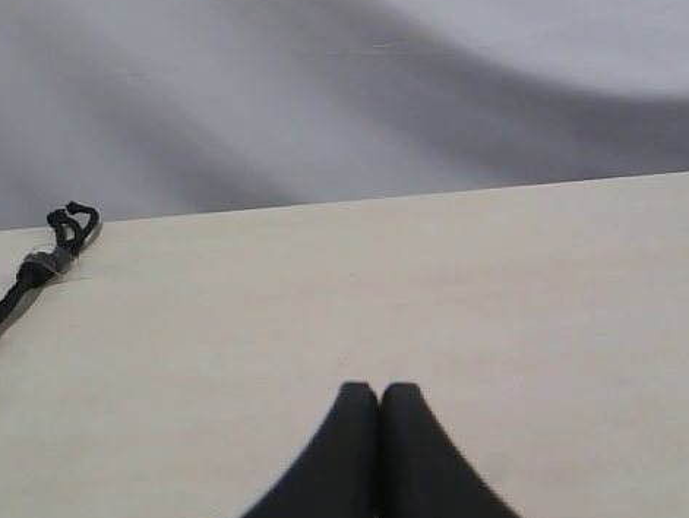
point x=375, y=214 distance from lens: 0.668 meters
point x=517, y=327 to point x=84, y=183 dist: 0.731 meters
point x=275, y=471 or point x=517, y=327 in front: point x=275, y=471
point x=2, y=111 distance from viewpoint: 0.973 meters
camera range to point x=84, y=183: 1.015 meters
viewer distance to point x=666, y=338: 0.451 meters
estimated depth of point x=318, y=9: 0.873 meters
